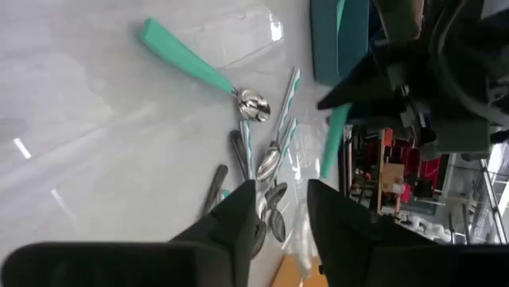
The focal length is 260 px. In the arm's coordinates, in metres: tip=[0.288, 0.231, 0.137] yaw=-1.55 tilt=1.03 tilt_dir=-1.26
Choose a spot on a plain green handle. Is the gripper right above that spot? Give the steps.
Plain green handle: at (161, 42)
Where the gripper would land: (109, 159)
Gap right in the image ≈ 0.034 m
Gap up in the image ≈ 0.085 m
Image right, in the arm's axes = (cos(yaw), sin(yaw)) = (cos(-1.55), sin(-1.55)) = (0.021, -1.000)
Image up, in the arm's axes = (-sin(yaw), cos(yaw)) = (1.000, 0.021)
Move = gap right * image right + gap up * image up = 0.034 * (0.021, -1.000) + 0.085 * (1.000, 0.021) = (0.086, -0.032) m
Target = tip + move = (0.288, 0.231) + (0.086, -0.032) = (0.374, 0.199) m
Length of the move = sqrt(0.086^2 + (-0.032)^2) = 0.092 m
Lined up (within 0.02 m)? 0.092 >= 0.02, so no
